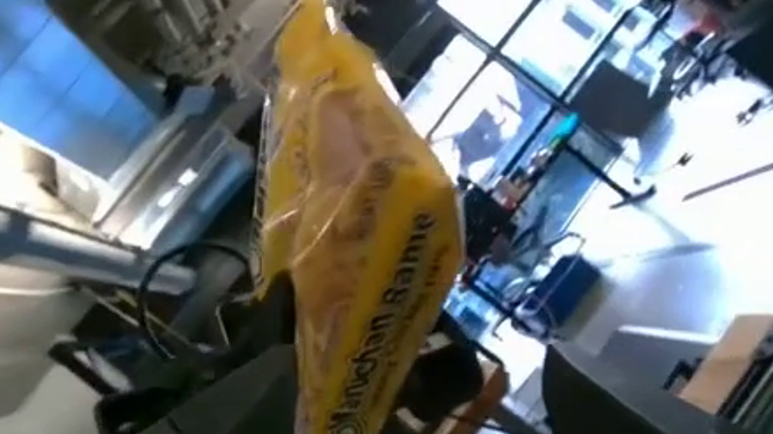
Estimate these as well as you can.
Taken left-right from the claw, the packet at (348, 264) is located 1.9 centimetres to the left.
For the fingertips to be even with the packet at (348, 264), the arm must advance 5.5 centimetres.
